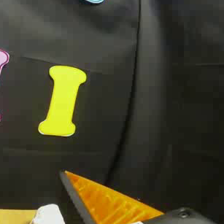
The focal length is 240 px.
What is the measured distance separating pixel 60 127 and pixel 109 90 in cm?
32.1

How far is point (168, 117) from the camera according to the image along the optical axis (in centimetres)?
123.6

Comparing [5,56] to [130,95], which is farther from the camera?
[130,95]

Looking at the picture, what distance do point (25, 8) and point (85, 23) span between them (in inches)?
11.92

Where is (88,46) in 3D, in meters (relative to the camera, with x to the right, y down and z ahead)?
(-0.097, -0.343, 1.071)

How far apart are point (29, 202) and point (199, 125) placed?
84.5 centimetres

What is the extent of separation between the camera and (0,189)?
2.805ft

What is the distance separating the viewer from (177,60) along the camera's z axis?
48.07 inches

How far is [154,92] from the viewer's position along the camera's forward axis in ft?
4.060

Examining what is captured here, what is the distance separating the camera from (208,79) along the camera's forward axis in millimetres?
1086

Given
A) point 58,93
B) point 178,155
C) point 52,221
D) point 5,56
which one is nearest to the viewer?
point 52,221

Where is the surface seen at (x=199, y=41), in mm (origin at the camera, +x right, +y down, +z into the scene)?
(481, -367, 1131)

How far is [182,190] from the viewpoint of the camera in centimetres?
105.3

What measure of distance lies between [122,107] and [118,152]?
0.855 feet

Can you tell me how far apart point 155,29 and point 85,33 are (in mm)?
453

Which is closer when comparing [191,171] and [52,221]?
[52,221]

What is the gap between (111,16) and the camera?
3.805 feet

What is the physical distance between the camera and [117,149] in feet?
4.008

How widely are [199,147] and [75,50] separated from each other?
30.26 inches

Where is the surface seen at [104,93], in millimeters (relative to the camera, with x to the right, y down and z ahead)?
(-34, -97, 1139)

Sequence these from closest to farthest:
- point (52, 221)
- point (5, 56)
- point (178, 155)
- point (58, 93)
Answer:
point (52, 221)
point (5, 56)
point (58, 93)
point (178, 155)

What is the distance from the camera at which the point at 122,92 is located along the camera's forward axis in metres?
1.211

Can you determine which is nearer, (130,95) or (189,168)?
(189,168)
